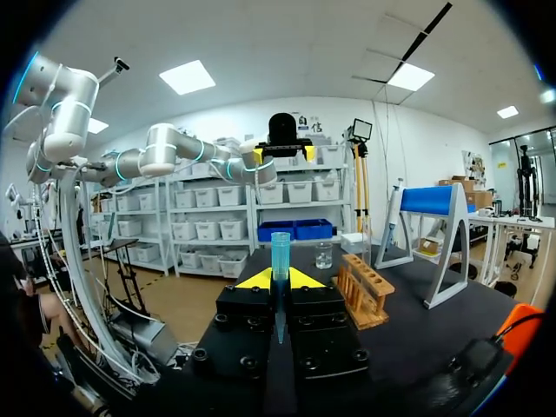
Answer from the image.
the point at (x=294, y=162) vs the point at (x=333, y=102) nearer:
the point at (x=294, y=162)
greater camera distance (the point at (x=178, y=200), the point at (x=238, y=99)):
the point at (x=238, y=99)
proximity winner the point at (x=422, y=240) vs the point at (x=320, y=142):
the point at (x=422, y=240)
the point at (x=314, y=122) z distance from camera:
258 centimetres
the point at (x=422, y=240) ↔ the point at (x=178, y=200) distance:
332 centimetres
